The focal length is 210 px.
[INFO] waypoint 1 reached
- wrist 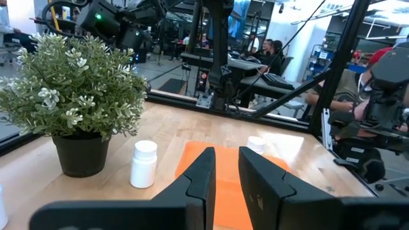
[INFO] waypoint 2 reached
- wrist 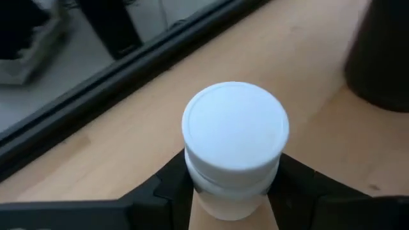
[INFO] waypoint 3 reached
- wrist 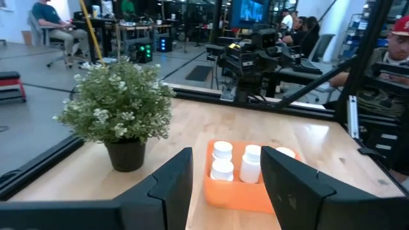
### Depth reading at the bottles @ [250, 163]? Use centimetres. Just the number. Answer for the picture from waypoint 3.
39.6

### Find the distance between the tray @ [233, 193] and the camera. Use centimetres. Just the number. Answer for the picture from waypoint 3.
33.5

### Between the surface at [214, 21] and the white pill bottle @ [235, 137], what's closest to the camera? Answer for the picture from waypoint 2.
white pill bottle @ [235, 137]

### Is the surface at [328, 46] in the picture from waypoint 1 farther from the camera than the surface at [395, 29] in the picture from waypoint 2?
yes

